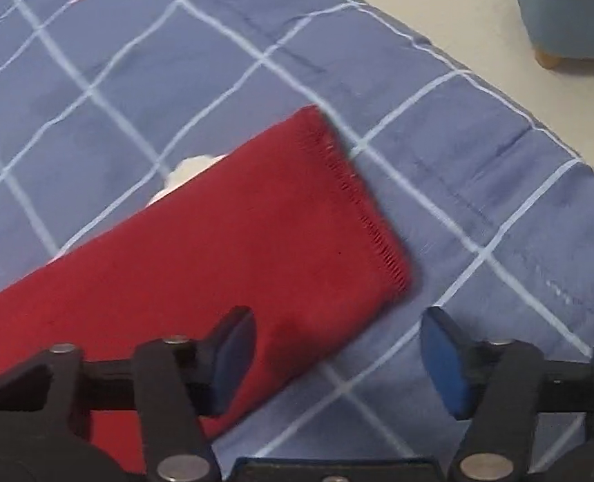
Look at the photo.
Depth estimate for the spot at pixel (x=373, y=104), please. Use millimetres. Leave out the unit.
198
Find the difference in distance from the camera, the spot at pixel (x=287, y=13) versus the spot at pixel (x=113, y=447). Use millimetres. Leave out the unit.
59
What's the distance from my viewpoint to the spot at pixel (x=352, y=202), in millimetres? Leave out the unit.
180
